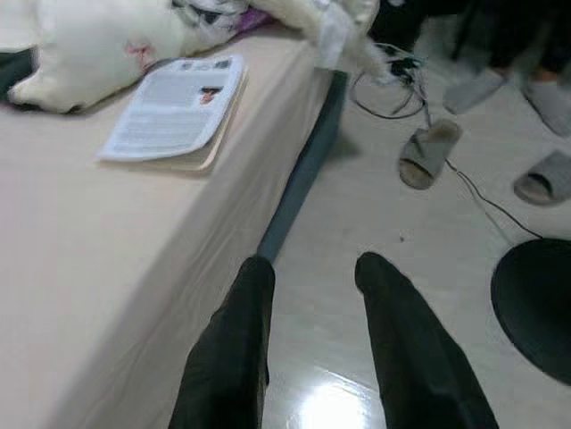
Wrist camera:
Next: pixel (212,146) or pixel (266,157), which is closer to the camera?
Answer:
Pixel (212,146).
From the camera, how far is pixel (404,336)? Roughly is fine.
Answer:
3 inches.
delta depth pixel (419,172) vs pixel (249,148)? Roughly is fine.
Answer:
19 inches.
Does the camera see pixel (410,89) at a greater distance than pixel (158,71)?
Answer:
Yes.
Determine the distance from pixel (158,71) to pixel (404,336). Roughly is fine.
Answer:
22 inches.
